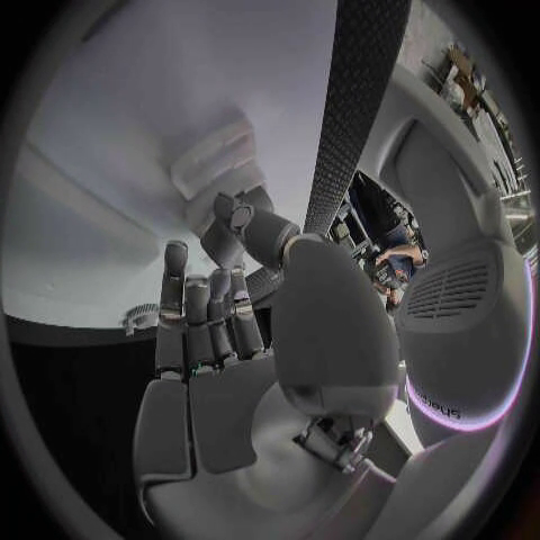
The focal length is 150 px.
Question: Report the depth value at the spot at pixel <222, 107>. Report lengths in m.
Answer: About 0.065 m.

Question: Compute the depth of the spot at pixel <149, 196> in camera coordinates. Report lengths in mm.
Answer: About 83 mm.

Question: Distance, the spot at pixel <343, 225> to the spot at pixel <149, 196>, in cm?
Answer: About 169.4 cm.

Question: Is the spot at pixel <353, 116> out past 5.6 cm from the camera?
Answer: Yes.

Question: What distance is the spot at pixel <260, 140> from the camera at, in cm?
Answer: About 9.5 cm.

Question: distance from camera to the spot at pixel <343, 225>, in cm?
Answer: About 146.7 cm.

